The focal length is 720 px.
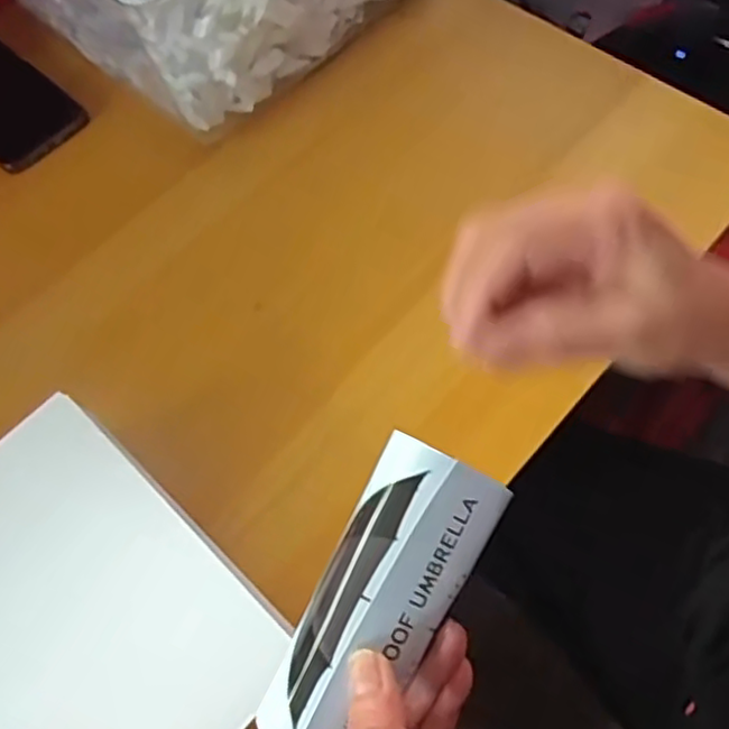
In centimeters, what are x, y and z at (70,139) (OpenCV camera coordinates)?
(-22.6, -17.2, 55.7)

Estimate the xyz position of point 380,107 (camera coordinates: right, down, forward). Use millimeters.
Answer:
(13, -199, 554)

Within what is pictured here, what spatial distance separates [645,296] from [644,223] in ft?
0.085

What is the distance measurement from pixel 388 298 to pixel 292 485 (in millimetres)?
157

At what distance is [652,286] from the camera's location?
0.251 meters

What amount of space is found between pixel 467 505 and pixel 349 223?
31.4 cm

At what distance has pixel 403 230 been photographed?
0.536m

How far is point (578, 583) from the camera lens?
490 millimetres

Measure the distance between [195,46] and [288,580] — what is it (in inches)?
13.87

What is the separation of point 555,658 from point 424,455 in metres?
0.317

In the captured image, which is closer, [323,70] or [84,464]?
[84,464]

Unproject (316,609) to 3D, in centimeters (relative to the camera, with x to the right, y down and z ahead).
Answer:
(-1.7, 8.9, 26.1)

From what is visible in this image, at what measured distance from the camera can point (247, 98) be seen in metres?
0.526

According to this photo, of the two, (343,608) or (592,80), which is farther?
(592,80)

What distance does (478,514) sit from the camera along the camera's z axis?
266 mm

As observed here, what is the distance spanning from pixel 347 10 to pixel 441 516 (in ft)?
1.415

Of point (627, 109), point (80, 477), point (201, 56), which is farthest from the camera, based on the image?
point (627, 109)

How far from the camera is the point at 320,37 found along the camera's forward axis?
1.762 ft

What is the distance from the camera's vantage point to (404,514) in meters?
0.262

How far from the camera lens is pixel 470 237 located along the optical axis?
26.5cm

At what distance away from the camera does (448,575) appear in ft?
0.867

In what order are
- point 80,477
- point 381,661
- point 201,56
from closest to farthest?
point 381,661 < point 80,477 < point 201,56

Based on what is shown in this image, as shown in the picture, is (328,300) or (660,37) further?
(660,37)
